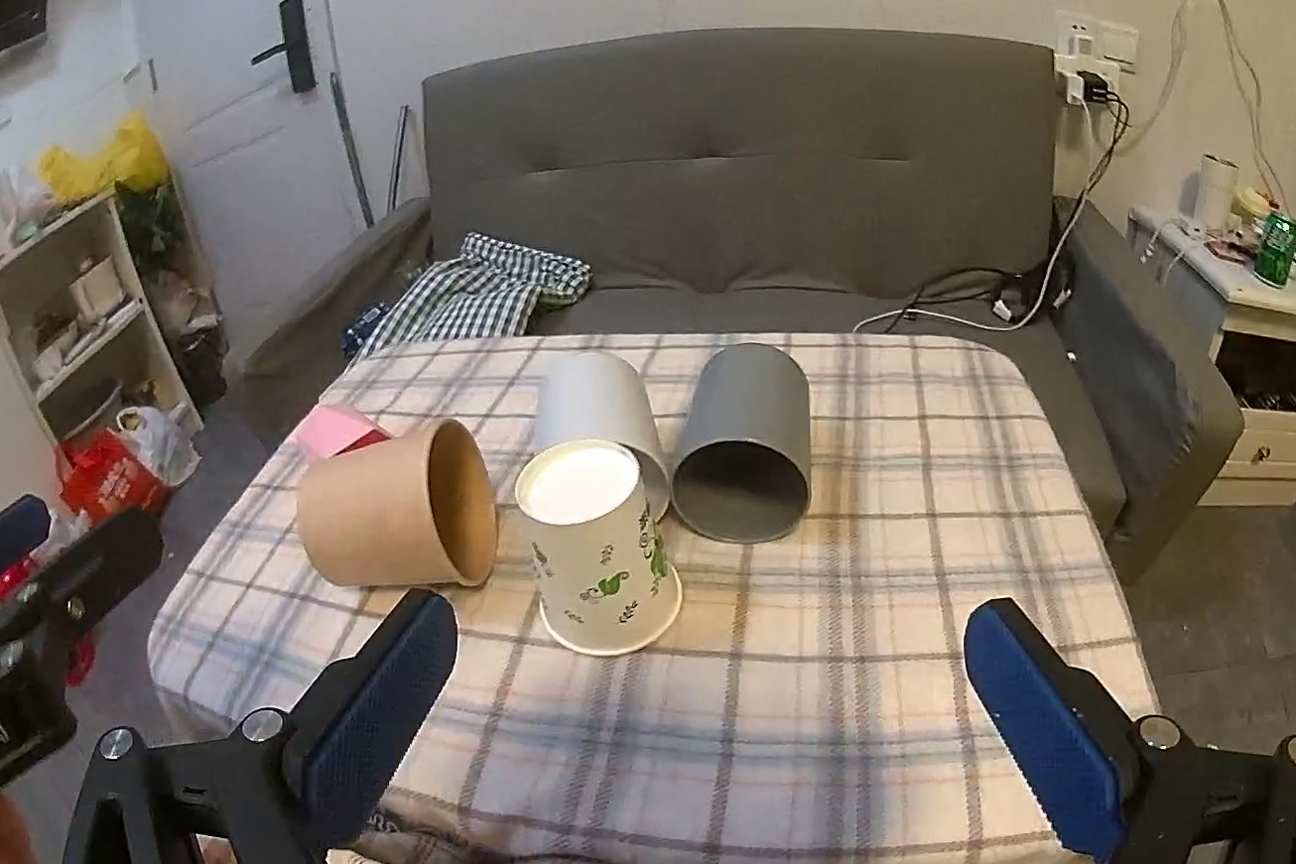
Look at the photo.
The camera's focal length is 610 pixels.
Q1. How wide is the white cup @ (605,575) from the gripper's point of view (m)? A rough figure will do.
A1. Around 0.06 m, I'd say.

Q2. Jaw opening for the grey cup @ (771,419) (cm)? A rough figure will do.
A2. That'd be about 6 cm.

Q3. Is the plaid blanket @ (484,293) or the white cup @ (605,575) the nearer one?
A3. I'd say the white cup.

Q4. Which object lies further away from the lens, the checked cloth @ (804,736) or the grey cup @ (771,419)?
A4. The grey cup, by depth.

